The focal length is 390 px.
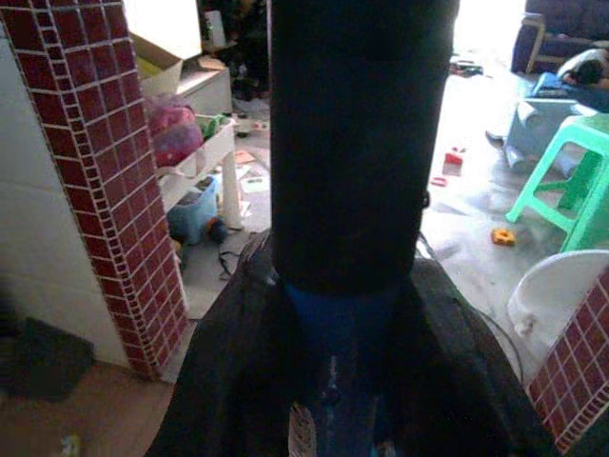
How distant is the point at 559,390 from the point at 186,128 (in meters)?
0.905

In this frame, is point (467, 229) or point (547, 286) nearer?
point (547, 286)

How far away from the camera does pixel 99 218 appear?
0.570 meters

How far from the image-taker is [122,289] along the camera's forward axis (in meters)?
0.659

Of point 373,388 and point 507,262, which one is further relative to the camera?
point 507,262

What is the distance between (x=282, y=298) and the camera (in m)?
0.063

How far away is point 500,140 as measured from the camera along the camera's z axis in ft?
5.841

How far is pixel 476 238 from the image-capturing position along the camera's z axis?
46.88 inches

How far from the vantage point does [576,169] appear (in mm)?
1239

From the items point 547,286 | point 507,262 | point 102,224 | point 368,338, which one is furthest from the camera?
point 507,262

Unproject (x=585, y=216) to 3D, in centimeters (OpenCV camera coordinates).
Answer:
(76.3, -2.1, 104.2)

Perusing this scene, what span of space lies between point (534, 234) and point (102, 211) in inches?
47.52

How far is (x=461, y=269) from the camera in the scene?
1.082 meters

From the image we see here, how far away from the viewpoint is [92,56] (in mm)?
506

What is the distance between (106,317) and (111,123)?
38.1cm

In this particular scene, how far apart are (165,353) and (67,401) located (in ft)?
0.666

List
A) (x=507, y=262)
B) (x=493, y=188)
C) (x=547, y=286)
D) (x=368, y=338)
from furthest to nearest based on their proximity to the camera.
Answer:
(x=493, y=188) → (x=507, y=262) → (x=547, y=286) → (x=368, y=338)

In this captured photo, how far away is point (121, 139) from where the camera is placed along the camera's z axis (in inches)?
23.00

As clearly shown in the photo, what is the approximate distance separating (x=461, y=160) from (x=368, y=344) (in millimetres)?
1677

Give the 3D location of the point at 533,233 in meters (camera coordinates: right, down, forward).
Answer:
(0.724, 0.030, 1.215)

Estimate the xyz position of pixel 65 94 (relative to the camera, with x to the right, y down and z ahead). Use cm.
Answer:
(-29.3, -15.9, 47.4)

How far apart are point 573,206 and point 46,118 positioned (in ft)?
4.855
